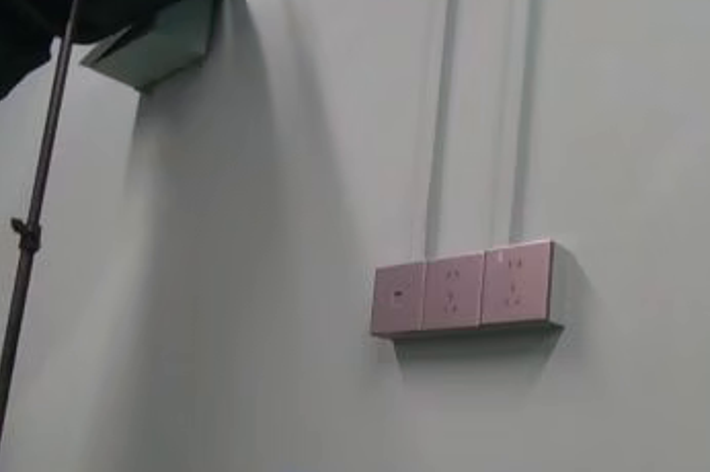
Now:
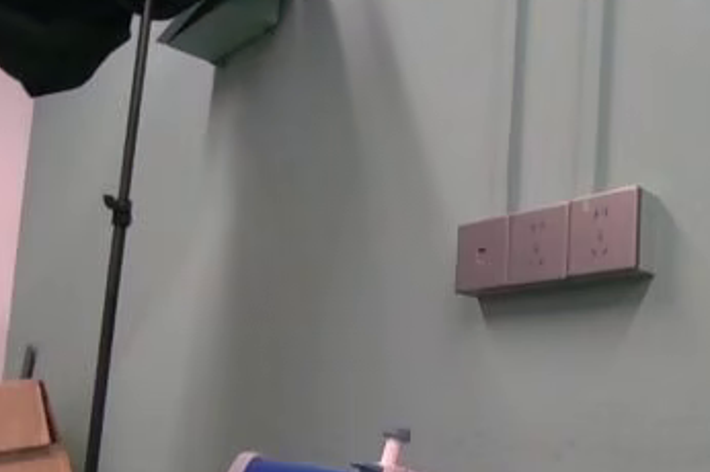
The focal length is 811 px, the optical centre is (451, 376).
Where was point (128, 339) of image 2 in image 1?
[34, 365]
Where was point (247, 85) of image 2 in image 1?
[172, 113]
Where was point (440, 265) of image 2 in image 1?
[356, 307]
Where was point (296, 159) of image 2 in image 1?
[218, 191]
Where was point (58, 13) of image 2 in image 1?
out of view
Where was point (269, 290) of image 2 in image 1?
[184, 322]
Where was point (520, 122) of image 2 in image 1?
[440, 170]
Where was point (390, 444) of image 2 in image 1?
out of view
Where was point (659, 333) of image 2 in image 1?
[567, 385]
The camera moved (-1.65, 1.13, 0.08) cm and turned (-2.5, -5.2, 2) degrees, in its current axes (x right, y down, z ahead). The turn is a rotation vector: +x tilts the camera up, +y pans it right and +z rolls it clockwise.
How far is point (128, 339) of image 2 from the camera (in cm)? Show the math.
Same point in image 1: (34, 365)
Lens distortion: small
With the camera's turn undone = (34, 365) rotated by (2.5, 5.2, -2) degrees = (122, 343)
Shift in x = 122 - 128 = -6 px, too small to triangulate
Depth by eye ≈ 180.9 cm
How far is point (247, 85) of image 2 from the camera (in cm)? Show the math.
Same point in image 1: (172, 113)
Lens distortion: small
With the camera's turn undone = (172, 113) rotated by (2.5, 5.2, -2) degrees = (239, 90)
Shift in x = 239 - 247 = -8 px, too small to triangulate
Depth by eye ≈ 152.9 cm
